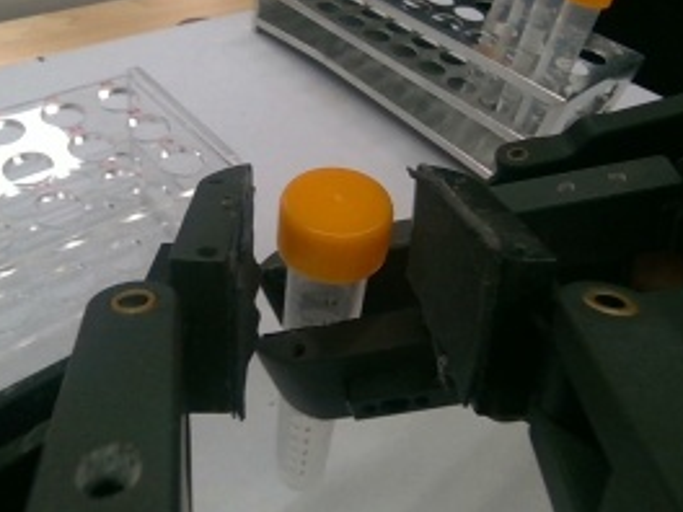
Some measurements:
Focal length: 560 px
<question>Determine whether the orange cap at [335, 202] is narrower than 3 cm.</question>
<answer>yes</answer>
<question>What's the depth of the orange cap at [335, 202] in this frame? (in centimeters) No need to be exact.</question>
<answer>10</answer>
